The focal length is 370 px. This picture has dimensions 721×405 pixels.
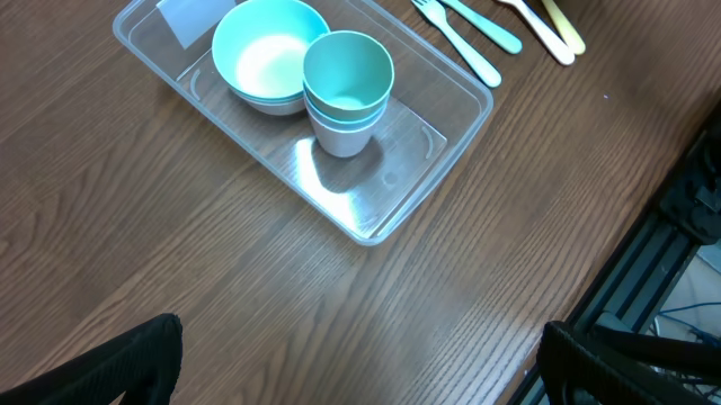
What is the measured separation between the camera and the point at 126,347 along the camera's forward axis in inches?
2.91

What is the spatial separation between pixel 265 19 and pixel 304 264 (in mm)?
270

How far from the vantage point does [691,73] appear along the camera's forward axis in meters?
0.462

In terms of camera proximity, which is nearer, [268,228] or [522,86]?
[268,228]

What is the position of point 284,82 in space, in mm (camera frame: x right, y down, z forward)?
(-87, -136, 410)

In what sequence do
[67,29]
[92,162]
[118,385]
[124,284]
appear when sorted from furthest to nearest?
[67,29]
[92,162]
[124,284]
[118,385]

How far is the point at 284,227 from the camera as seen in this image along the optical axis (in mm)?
391

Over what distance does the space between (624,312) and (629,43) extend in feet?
1.121

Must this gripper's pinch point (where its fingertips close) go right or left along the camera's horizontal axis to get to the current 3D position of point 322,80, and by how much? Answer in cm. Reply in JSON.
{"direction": "left", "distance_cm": 3.6}

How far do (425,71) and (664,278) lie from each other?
33.6 cm

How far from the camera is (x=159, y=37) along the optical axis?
0.367 meters

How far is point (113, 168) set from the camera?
395 mm

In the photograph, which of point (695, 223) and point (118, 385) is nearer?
point (118, 385)

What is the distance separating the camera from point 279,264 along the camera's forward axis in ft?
1.250

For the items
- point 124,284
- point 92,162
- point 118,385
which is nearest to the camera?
point 118,385

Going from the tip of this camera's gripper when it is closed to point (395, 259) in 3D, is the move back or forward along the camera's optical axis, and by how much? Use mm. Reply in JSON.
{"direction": "forward", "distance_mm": 294}

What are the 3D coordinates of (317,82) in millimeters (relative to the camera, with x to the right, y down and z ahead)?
(-41, -111, 337)

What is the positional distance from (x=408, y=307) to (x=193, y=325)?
217mm

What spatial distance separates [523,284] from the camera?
390 millimetres

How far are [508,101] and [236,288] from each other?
1.236ft

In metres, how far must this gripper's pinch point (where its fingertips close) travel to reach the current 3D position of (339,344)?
0.293

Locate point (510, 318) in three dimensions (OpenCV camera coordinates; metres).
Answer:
(0.156, 0.121, 0.381)

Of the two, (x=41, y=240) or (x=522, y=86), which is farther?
(x=522, y=86)

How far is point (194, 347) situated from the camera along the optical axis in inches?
14.11

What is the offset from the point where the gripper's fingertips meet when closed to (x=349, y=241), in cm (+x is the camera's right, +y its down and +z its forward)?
(-1.2, 0.7, 29.6)

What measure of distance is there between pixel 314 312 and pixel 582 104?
0.401 m

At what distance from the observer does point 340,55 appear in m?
0.330
